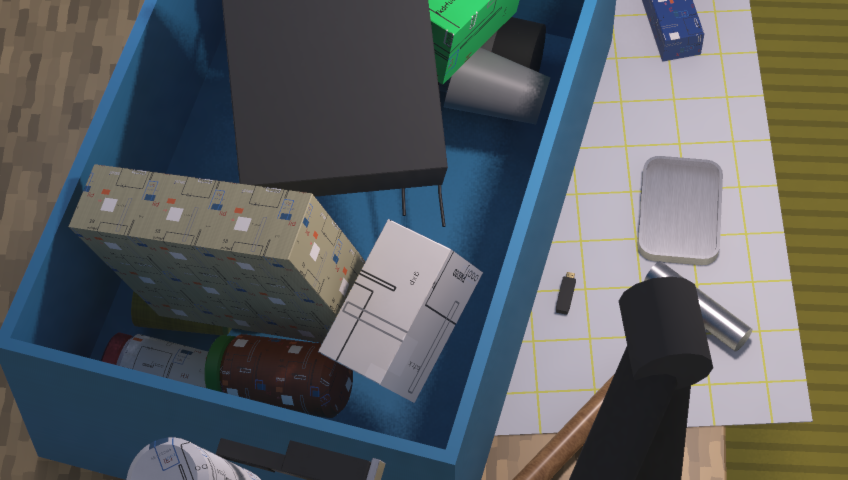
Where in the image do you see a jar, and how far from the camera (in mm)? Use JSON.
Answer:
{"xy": [278, 374], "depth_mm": 1833}

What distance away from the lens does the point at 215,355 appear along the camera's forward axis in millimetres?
1862

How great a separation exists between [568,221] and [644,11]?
269 millimetres

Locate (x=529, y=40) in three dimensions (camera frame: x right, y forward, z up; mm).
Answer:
(103, 2073, 196)

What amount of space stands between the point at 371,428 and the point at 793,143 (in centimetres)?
143.8

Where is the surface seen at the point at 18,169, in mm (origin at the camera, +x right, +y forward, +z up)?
(-405, 2114, 70)

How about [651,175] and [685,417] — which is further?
[651,175]

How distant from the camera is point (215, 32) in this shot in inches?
85.04

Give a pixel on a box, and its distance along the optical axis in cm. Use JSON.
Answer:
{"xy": [220, 250], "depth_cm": 174.6}

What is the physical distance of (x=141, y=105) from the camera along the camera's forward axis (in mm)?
1972

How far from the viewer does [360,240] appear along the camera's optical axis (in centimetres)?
206.2

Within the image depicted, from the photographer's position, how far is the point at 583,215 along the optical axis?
2077 millimetres

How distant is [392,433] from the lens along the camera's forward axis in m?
1.956

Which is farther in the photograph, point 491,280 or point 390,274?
point 491,280

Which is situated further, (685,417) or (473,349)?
(473,349)

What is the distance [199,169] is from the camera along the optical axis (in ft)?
6.910

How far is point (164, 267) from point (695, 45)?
2.093 ft

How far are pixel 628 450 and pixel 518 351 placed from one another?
23.45 inches

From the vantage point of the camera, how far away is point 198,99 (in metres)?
2.149
